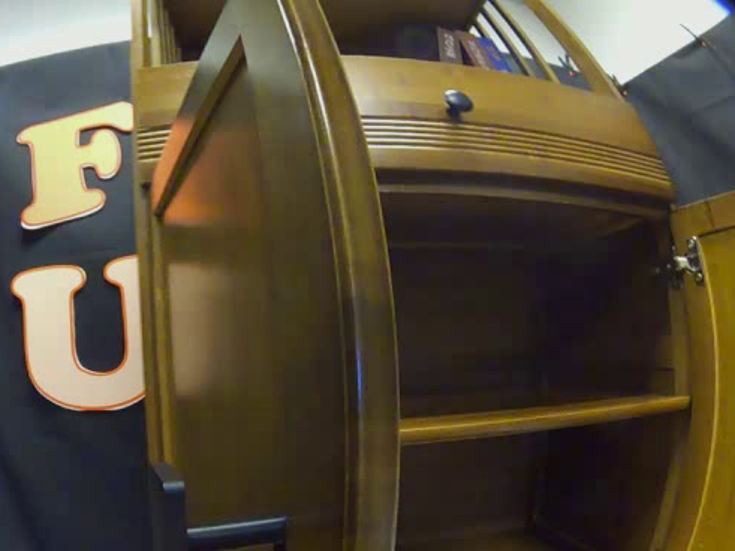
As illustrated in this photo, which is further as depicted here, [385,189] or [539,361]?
[539,361]

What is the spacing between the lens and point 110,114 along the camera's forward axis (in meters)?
0.889

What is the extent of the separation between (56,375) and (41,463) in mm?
231

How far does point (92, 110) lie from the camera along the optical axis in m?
0.894

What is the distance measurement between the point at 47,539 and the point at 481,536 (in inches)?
35.08

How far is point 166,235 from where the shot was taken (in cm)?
34.1

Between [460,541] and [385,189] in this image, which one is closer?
[385,189]

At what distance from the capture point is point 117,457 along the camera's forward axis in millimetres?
736

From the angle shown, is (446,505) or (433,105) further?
(446,505)

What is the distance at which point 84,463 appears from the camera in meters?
0.727

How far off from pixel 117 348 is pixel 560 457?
0.814m

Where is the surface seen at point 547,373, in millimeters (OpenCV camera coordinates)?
(326, 166, 792)

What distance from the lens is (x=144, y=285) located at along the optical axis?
34.5cm

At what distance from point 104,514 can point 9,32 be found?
145.7cm

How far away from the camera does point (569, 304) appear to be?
730 millimetres

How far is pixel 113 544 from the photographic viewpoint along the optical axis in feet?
2.320

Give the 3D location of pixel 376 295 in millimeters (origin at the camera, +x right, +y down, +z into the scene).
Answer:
(2, 6, 127)

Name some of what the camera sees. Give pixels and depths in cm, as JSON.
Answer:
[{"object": "shoe cabinet", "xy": [506, 134], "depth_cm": 45.3}]
